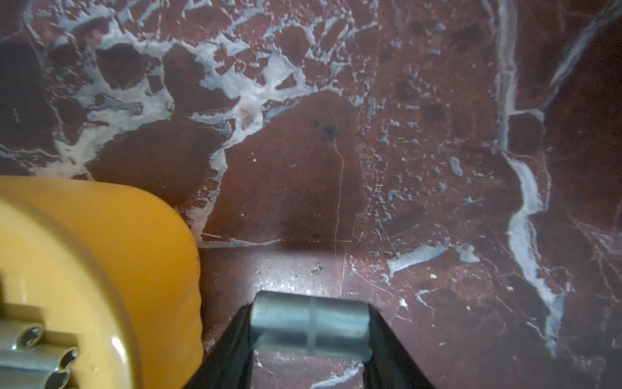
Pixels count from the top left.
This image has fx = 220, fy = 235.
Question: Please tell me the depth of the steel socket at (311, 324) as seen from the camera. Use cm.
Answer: About 8.3 cm.

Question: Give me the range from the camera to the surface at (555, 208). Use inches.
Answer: Roughly 4.5 in.

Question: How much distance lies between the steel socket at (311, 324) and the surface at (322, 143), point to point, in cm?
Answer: They're about 7.7 cm apart.

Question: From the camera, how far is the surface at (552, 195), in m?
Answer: Somewhere near 0.114 m.

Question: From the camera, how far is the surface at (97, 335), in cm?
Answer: Around 6.0 cm.

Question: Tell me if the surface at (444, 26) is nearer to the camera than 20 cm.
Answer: Yes.

